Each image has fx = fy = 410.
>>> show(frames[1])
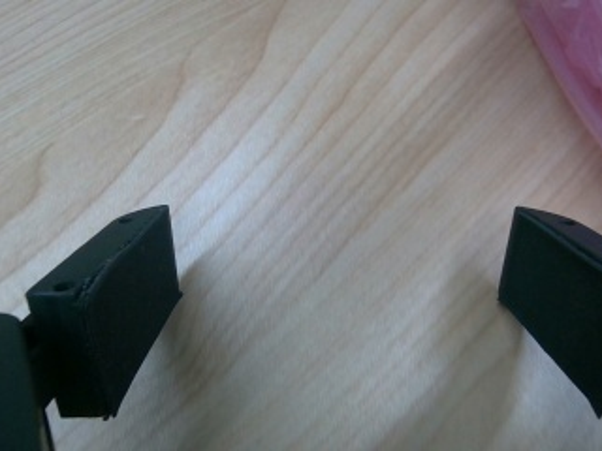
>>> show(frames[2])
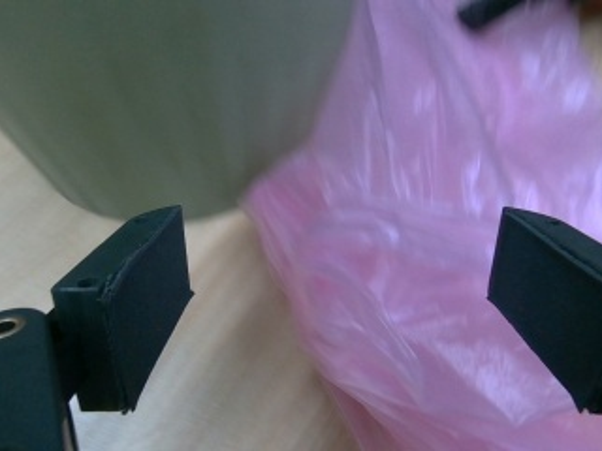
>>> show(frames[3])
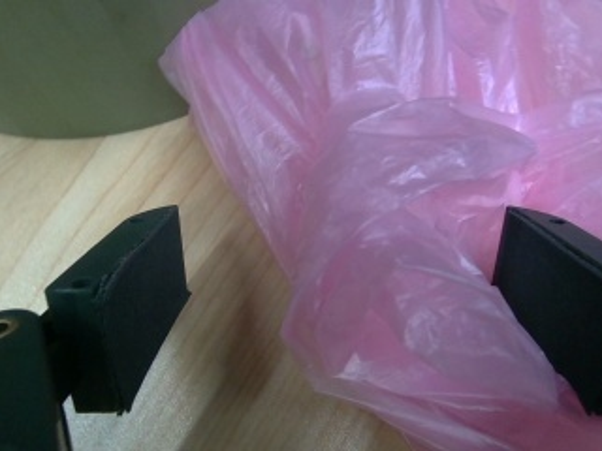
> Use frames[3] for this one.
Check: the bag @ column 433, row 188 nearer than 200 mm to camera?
Yes
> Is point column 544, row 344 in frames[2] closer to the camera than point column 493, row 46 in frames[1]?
Yes
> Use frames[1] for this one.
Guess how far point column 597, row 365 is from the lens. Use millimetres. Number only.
67
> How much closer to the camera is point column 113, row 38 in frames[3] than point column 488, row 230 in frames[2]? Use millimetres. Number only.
81
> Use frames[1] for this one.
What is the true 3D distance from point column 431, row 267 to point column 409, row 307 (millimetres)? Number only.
12
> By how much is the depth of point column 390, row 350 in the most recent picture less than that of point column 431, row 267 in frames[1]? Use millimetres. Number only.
24
